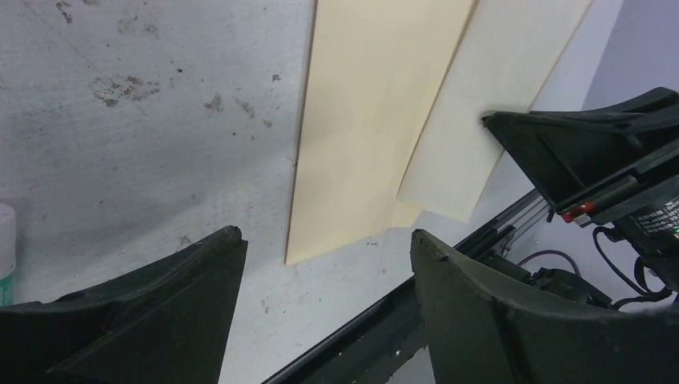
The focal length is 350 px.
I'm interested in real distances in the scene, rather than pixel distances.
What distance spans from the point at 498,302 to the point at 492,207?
42.0 cm

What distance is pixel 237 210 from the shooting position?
184 mm

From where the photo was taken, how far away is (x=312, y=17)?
0.550ft

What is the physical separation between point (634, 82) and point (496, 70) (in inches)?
18.25

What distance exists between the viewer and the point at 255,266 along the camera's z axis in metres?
0.210

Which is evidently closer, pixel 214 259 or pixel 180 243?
pixel 214 259

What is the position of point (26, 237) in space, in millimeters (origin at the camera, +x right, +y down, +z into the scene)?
(-114, 15, 126)

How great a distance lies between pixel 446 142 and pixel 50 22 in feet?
0.791

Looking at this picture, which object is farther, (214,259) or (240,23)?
(240,23)

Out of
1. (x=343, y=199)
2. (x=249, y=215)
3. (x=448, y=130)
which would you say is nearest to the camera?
(x=249, y=215)

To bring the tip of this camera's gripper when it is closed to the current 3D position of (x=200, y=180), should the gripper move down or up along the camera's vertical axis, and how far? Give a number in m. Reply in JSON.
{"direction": "up", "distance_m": 0.024}

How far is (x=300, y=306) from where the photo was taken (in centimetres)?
25.8

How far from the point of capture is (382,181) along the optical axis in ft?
0.861

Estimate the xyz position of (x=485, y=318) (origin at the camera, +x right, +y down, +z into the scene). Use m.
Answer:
(0.031, 0.026, 0.073)

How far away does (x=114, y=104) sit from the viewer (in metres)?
0.127

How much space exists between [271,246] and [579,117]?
0.227 metres

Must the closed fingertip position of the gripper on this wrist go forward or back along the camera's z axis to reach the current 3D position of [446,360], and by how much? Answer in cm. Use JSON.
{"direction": "back", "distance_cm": 4.9}

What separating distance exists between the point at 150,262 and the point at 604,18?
0.599 meters

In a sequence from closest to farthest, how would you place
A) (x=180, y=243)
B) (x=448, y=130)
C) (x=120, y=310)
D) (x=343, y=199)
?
(x=120, y=310) < (x=180, y=243) < (x=343, y=199) < (x=448, y=130)

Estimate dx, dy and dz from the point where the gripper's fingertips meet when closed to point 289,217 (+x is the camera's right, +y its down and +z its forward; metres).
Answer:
(-0.024, -0.004, 0.063)

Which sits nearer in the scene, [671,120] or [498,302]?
[498,302]

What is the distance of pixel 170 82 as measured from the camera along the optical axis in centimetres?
13.7

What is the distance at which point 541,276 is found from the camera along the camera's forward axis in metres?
0.457

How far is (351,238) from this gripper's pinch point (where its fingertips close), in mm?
119

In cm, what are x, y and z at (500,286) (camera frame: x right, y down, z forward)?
(4.0, 2.2, 8.4)

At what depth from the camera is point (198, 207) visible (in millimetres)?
169

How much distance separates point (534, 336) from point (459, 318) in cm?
3.6
